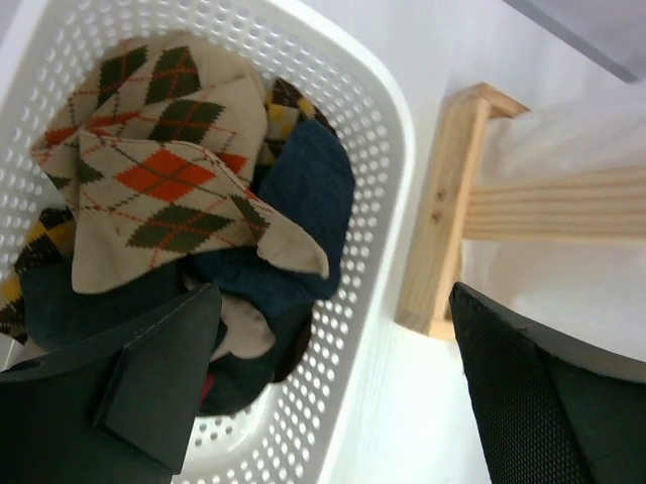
> Please give distance of the spot at (444,351) from the argyle sock at (162,182).
A. 27.8 inches
B. 12.8 inches
B.
> From the viewpoint of this shot, is the spot at (606,278) under 4 inches away?
A. No
B. Yes
A.
> the spot at (444,351) further from lens than the spot at (134,153)
A. Yes
B. No
A.
